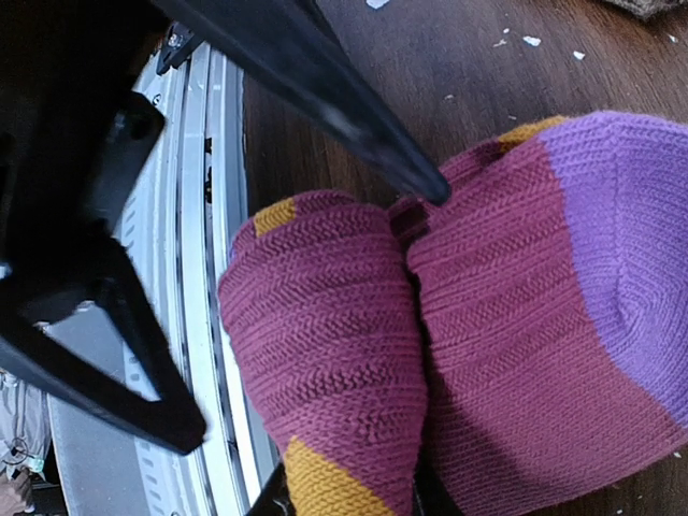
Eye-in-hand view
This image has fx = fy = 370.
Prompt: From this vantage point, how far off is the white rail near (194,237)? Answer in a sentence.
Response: Measured from the camera, the white rail near (194,237) is 7 inches away.

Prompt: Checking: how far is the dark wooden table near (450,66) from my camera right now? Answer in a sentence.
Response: Along the camera's viewing axis, the dark wooden table near (450,66) is 4 inches out.

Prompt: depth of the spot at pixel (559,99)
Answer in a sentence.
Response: Looking through the camera, the spot at pixel (559,99) is about 3 inches away.

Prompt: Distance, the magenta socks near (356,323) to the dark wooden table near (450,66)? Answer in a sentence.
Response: In the real scene, the magenta socks near (356,323) and the dark wooden table near (450,66) are separated by 3 inches, point to point.

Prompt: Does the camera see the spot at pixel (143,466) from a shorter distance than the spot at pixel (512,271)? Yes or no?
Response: no

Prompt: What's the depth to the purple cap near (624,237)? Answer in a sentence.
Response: By my estimate, the purple cap near (624,237) is 2 inches from the camera.

